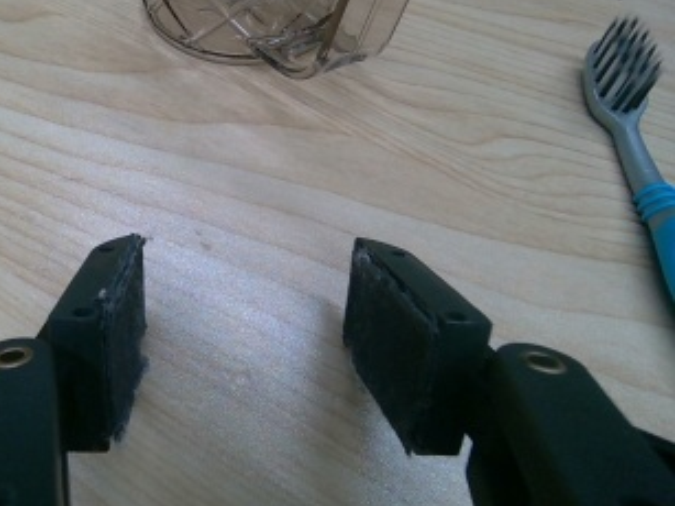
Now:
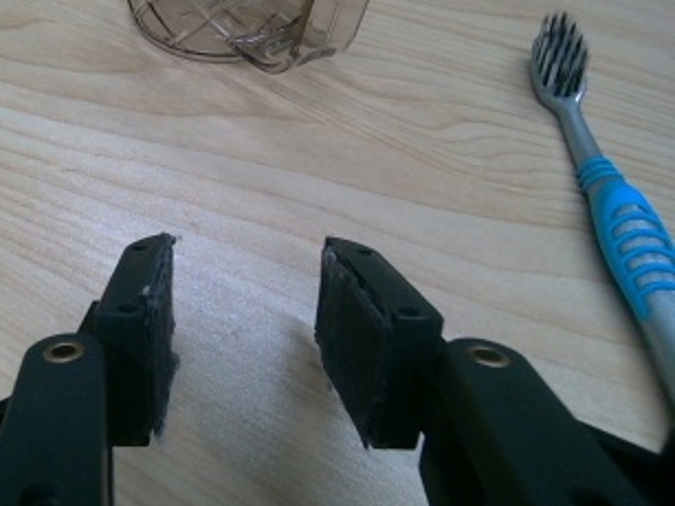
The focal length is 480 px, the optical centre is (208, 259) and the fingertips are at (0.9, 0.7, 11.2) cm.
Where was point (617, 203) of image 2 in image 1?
out of view
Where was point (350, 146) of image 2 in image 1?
[379, 161]
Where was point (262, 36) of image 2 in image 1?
[286, 37]
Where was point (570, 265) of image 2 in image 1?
[623, 304]
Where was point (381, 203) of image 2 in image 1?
[412, 227]
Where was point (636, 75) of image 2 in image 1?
out of view
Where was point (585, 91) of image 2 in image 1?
[646, 107]
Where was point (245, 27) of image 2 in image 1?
[266, 26]
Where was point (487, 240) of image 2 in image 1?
[528, 273]
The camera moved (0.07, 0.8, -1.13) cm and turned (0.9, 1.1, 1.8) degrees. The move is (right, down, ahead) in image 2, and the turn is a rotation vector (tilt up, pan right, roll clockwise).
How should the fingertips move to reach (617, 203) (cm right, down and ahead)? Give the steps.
Match in image 1: out of view, so can't triangulate
Estimated depth ≈ 12.2 cm
Right of the camera = (x − centre x) × depth ÷ focal length = (617 − 208) × 12.2 ÷ 480 = 10.4 cm
Down from the camera = (y − centre y) × depth ÷ focal length = (203 − 259) × 12.2 ÷ 480 = -1.4 cm
From the fingertips = (right, down, depth) − fingertips = (10.4, -1.4, 12.2) − (0.9, 0.7, 11.2) = (9.5, -2.1, 1.0) cm
Between the fingers? no
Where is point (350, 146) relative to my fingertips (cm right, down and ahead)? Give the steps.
Match in image 1: (379, 161)
Lens distortion: small
Corrected for the turn = (379, 161) rotated by (-0.9, -1.1, -1.8) degrees = (365, 164)
Disparity in y = 164 − 146 = 18 px
Pixels from centre = 164 − 259 = -95 px
Depth = (focal length × move down − pixels from centre × move ahead) ÷ disparity = (480 × 0.8 − (-95) × (-1.13)) ÷ 18 = (384 − 107.35) ÷ 18 = 276.65 ÷ 18 = 15.4 cm
Right of the camera = (x − centre x) × depth ÷ focal length = (350 − 208) × 15.4 ÷ 480 = 4.6 cm
Down from the camera = (y − centre y) × depth ÷ focal length = (146 − 259) × 15.4 ÷ 480 = -3.6 cm
From the fingertips = (right, down, depth) − fingertips = (4.6, -3.6, 15.4) − (0.9, 0.7, 11.2) = (3.7, -4.3, 4.2) cm
Between the fingers? no
